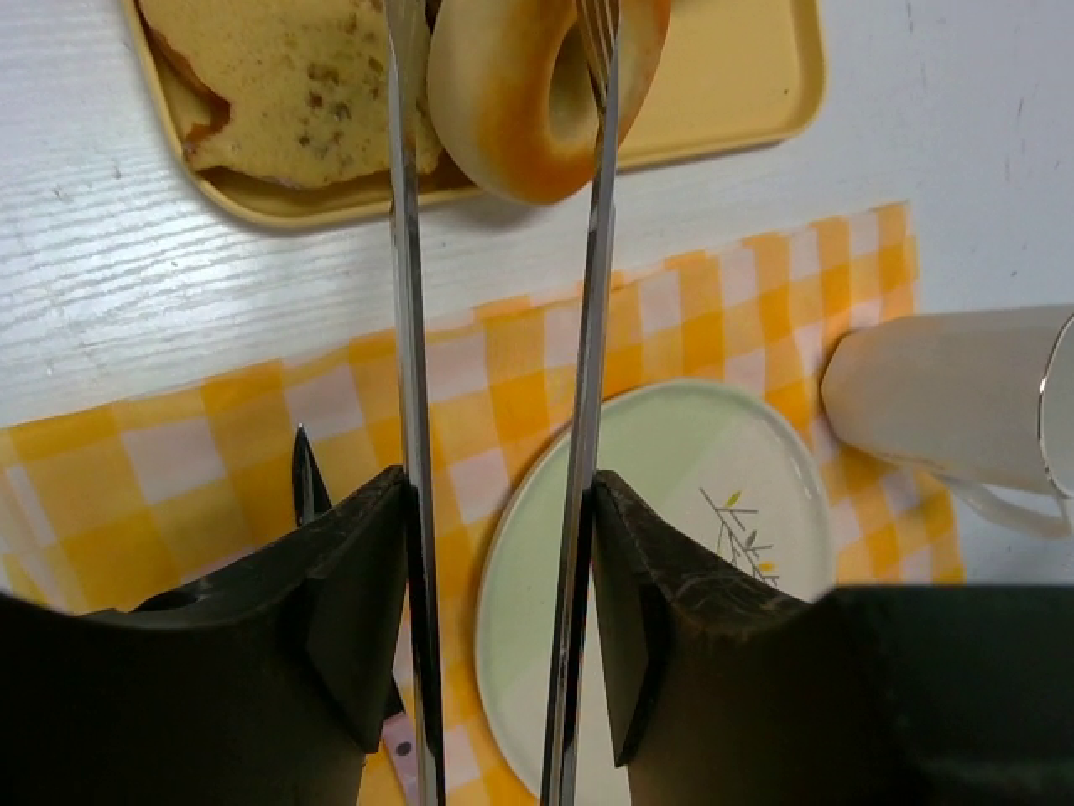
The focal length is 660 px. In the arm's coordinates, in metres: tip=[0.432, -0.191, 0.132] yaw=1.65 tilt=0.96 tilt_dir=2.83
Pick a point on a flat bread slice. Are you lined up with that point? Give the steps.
Flat bread slice: pixel (294, 86)
Spot straight below the gripper: (372, 446)
Offset right in the image: about -0.032 m
Offset up in the image: about 0.116 m
Image right, in the arm's axes = (cos(yaw), sin(yaw)) = (cos(1.65), sin(1.65)) = (-0.079, 0.997)
Image up, in the arm's axes = (-sin(yaw), cos(yaw)) = (-0.997, -0.079)
Move = offset right * image right + offset up * image up = -0.032 * (-0.079, 0.997) + 0.116 * (-0.997, -0.079) = (-0.113, -0.041) m
Goal = tip + move = (0.432, -0.191) + (-0.113, -0.041) = (0.319, -0.232) m
Distance to move = sqrt((-0.113)^2 + (-0.041)^2) = 0.120 m
Lined up (within 0.02 m)? 0.120 >= 0.02, so no
